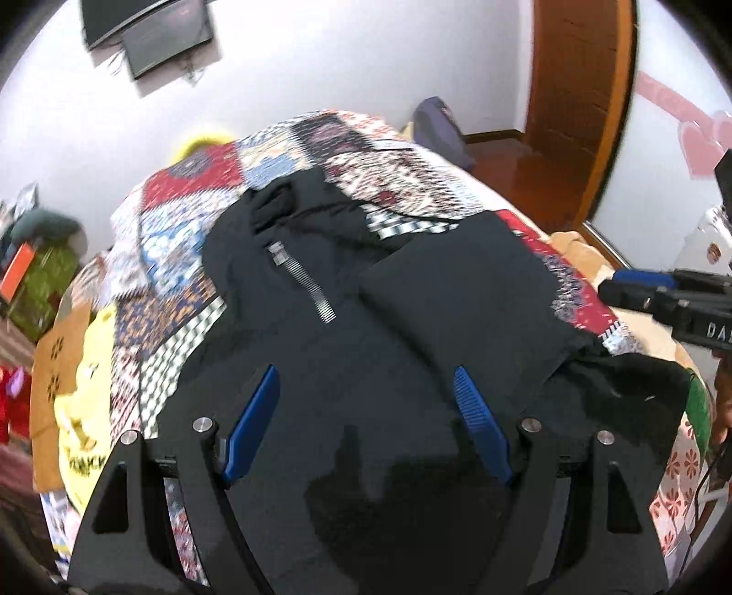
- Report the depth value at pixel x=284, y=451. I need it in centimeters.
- 20.6 cm
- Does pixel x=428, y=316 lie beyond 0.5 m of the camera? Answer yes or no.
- no
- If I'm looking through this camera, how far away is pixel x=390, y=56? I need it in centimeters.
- 103.6 cm
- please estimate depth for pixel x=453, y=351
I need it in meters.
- 0.254 m
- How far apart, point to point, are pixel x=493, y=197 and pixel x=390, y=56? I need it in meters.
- 1.148 m
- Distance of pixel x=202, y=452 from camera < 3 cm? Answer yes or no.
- no
